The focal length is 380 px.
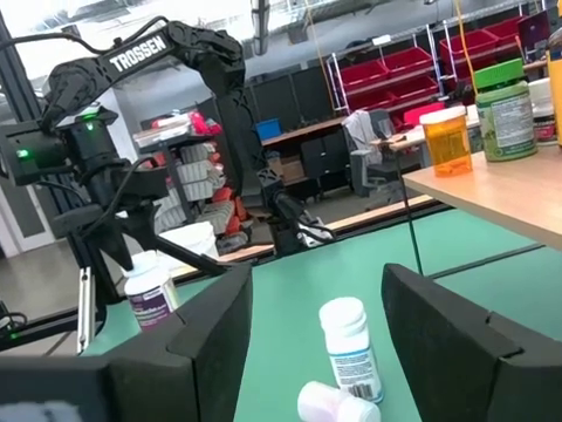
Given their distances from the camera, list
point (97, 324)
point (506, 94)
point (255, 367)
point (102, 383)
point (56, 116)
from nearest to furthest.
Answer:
point (102, 383) → point (506, 94) → point (255, 367) → point (56, 116) → point (97, 324)

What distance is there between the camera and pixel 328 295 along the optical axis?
539 millimetres

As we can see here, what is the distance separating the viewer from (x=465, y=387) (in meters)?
0.066

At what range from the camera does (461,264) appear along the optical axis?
0.515 meters

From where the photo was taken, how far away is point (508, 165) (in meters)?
0.368

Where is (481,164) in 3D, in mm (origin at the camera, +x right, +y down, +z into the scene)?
(214, -49, 402)

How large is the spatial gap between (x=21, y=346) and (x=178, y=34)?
62.2 centimetres

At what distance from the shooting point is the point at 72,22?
362.0 centimetres

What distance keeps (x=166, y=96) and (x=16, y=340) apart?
4.188 meters

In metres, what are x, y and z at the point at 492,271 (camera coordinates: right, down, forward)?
(0.267, 0.076, 0.476)

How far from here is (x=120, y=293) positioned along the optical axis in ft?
2.372

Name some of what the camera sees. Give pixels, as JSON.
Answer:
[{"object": "purple label", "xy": [148, 297]}]

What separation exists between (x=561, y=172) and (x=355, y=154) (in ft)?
10.580

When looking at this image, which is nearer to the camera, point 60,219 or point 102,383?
point 102,383

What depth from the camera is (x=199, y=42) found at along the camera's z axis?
0.612 meters

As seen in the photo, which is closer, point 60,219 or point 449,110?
point 449,110

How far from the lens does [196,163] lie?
2.732m

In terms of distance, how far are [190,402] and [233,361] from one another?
25 millimetres
